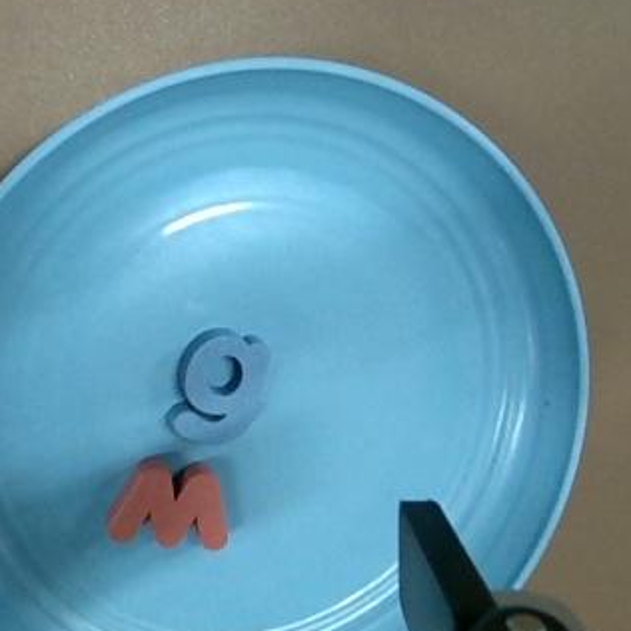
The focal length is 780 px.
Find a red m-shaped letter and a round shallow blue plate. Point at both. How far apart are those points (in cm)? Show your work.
Red m-shaped letter: at (190, 500), depth ≈ 22.4 cm
Round shallow blue plate: at (310, 208), depth ≈ 23.1 cm
Offset across the image ≈ 9.2 cm
Depth offset = 23.1 − 22.4 = 0.7 cm
Straight-line distance = √(offset across the image² + depth offset²) = √(9.2² + 0.7²) = 9.2 cm
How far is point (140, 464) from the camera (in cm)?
22.6
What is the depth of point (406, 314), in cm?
24.1
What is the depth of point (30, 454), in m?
0.22
